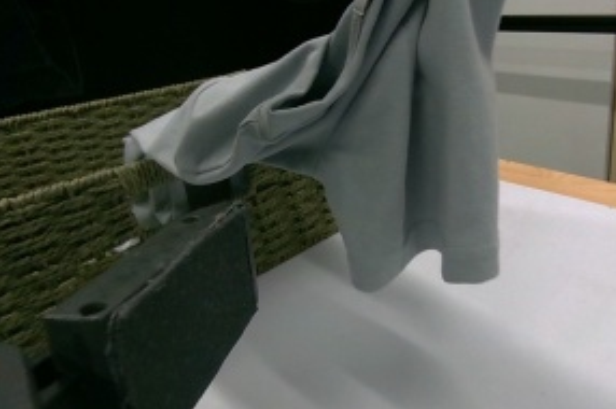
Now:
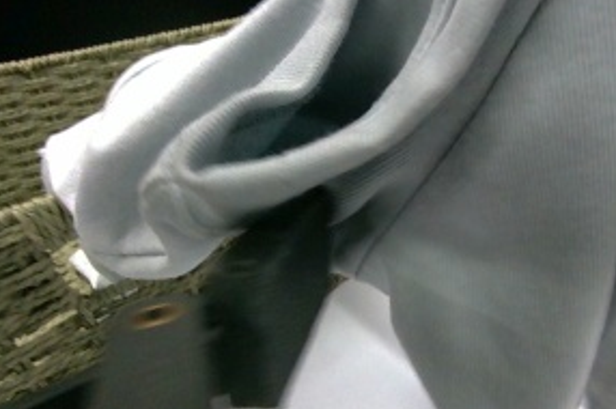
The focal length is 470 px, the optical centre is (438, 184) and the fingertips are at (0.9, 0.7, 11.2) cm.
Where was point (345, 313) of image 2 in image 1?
[313, 264]
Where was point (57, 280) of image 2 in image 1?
[132, 216]
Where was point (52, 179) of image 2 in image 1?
[142, 148]
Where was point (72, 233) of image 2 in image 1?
[144, 184]
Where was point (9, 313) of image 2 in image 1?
[105, 233]
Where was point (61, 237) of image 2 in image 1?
[138, 187]
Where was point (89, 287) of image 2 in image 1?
[147, 226]
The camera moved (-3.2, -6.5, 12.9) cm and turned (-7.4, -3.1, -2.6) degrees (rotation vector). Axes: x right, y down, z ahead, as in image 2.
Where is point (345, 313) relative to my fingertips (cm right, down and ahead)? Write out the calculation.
Same point in image 1: (313, 264)
Lens distortion: small
Corrected for the turn = (313, 264) rotated by (7.4, 3.1, 2.6) degrees = (339, 197)
Shift in y = 197 - 313 = -116 px
Pixels from centre = 197 - 184 = 13 px
Depth = (focal length * move down - pixels from centre * move ahead) / shift = (470 * (-6.5) - 13 * 12.9) / (-116) = (-3055 - 167.7) / (-116) = -3222.7 / (-116) = 27.8 cm
Right of the camera = (x - centre x) * depth / focal length = (345 - 438) * 27.8 / 470 = -5.5 cm
Down from the camera = (y - centre y) * depth / focal length = (313 - 184) * 27.8 / 470 = 7.6 cm
From the fingertips = (right, down, depth) - fingertips = (-5.5, 7.6, 27.8) - (0.9, 0.7, 11.2) = (-6.4, 6.9, 16.6) cm
Between the fingers? no
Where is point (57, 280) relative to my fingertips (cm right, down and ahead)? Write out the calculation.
Same point in image 1: (132, 216)
Lens distortion: small
Corrected for the turn = (132, 216) rotated by (7.4, 3.1, 2.6) degrees = (167, 142)
Shift in y = 142 - 280 = -138 px
Pixels from centre = 142 - 184 = -42 px
Depth = (focal length * move down - pixels from centre * move ahead) / shift = (470 * (-6.5) - (-42) * 12.9) / (-138) = (-3055 - (-541.8)) / (-138) = -2513.2 / (-138) = 18.2 cm
Right of the camera: about -14.9 cm
Down from the camera: about 3.8 cm
From the fingertips = (right, down, depth) - fingertips = (-14.9, 3.8, 18.2) - (0.9, 0.7, 11.2) = (-15.8, 3.1, 7.0) cm
Between the fingers? no
